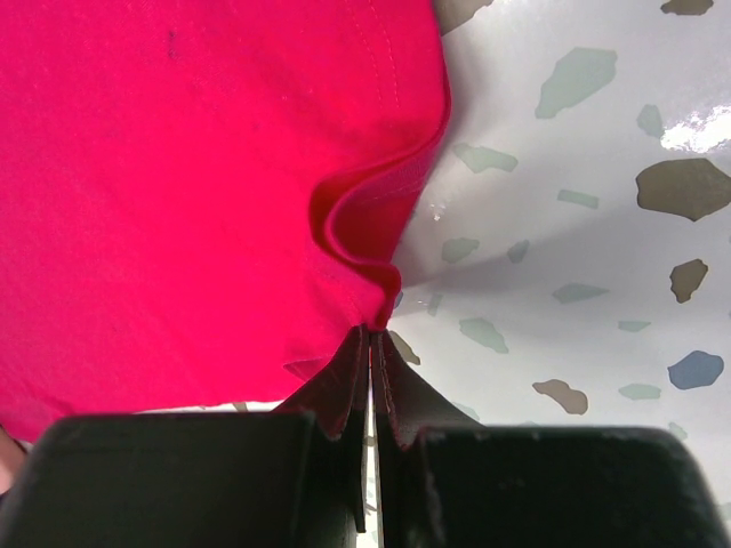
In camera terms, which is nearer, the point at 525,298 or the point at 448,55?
the point at 448,55

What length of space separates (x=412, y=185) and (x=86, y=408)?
13.43 inches

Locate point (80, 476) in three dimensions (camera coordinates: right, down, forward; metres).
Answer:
(-0.020, 0.014, 0.031)

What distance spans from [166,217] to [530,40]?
0.520ft

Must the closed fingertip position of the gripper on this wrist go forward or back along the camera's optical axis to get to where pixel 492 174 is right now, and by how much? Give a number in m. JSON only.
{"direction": "back", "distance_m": 0.021}

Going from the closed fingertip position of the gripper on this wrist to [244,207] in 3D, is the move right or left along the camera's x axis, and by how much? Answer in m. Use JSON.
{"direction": "left", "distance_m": 0.048}

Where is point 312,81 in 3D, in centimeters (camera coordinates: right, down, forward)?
(-1.9, -6.0, 13.5)

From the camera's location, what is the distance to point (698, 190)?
10.9 cm

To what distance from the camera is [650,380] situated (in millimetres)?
140

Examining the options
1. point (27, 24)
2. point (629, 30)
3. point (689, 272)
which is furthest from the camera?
point (27, 24)

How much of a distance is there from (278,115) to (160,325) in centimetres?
15.1

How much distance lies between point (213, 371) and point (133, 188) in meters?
0.103

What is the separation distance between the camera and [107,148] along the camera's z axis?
18.8 cm

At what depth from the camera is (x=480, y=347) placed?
0.534 ft

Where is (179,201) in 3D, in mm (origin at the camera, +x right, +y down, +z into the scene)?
(-81, -33, 186)

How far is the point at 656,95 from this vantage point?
103mm

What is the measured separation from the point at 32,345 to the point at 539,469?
0.406 meters

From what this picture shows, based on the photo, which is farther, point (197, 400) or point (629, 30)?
point (197, 400)

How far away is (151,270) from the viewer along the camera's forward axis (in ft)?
0.722

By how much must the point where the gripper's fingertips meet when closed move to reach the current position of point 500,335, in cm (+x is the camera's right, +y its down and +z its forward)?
(4.5, 0.1, 0.6)

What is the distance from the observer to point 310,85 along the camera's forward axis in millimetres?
136

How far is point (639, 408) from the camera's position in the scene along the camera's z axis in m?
0.147

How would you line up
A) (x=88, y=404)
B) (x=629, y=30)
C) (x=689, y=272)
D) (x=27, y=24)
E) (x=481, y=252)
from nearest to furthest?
1. (x=629, y=30)
2. (x=689, y=272)
3. (x=481, y=252)
4. (x=27, y=24)
5. (x=88, y=404)

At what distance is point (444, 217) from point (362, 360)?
0.188 feet

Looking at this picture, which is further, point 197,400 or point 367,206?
point 197,400

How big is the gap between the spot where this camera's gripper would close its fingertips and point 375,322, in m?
0.007

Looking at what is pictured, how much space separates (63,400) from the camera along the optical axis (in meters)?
0.359
